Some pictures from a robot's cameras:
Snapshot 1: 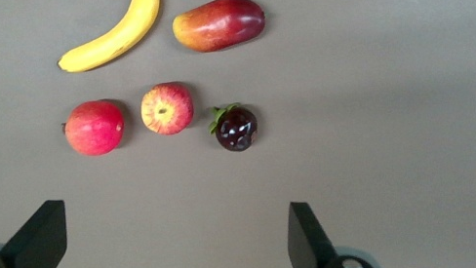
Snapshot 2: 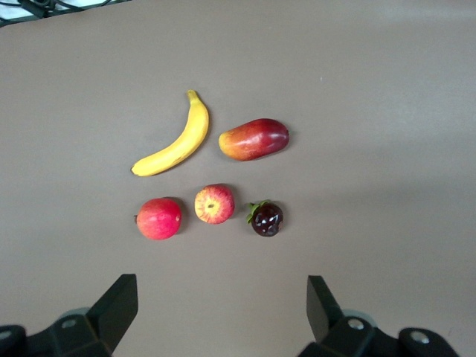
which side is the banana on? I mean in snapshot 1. left
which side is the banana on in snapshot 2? left
